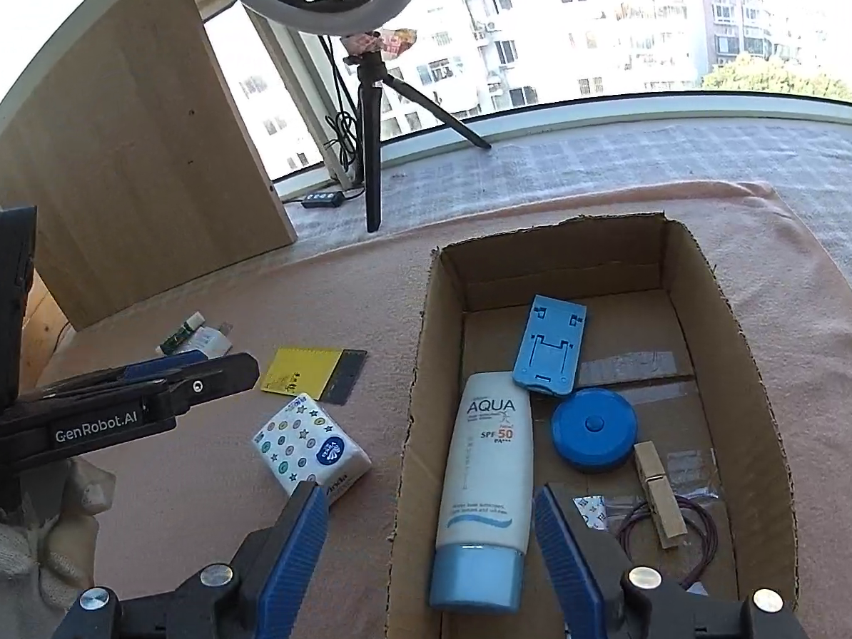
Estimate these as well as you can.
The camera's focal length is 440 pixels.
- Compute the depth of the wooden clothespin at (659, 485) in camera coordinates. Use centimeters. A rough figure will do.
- Roughly 20 centimeters
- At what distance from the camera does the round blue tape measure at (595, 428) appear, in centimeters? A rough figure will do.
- Roughly 23 centimeters
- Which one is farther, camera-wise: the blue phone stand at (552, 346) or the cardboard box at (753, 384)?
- The blue phone stand
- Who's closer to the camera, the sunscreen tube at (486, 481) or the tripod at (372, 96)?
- The sunscreen tube
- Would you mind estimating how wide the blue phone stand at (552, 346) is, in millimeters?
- Roughly 37 millimeters
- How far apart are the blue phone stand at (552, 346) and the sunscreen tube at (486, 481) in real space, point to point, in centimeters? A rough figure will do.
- Roughly 10 centimeters
